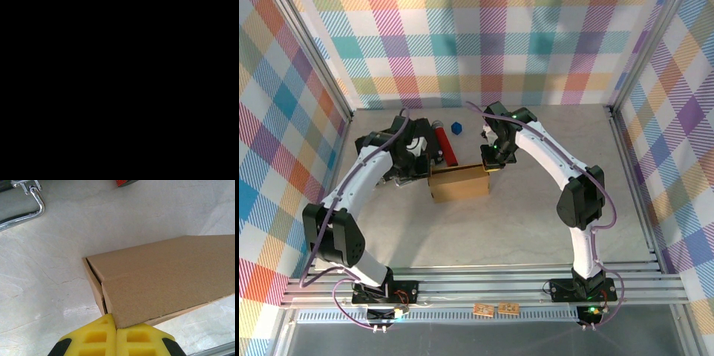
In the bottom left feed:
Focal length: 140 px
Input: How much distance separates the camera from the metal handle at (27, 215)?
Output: Roughly 18.7 centimeters
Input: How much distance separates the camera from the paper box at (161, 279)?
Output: Roughly 10.5 centimeters
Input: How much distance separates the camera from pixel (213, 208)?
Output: Roughly 28.4 centimeters
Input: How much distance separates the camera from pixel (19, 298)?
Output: Roughly 21.5 centimeters
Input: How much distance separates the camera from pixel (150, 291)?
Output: Roughly 9.4 centimeters
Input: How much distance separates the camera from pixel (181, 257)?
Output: Roughly 13.7 centimeters
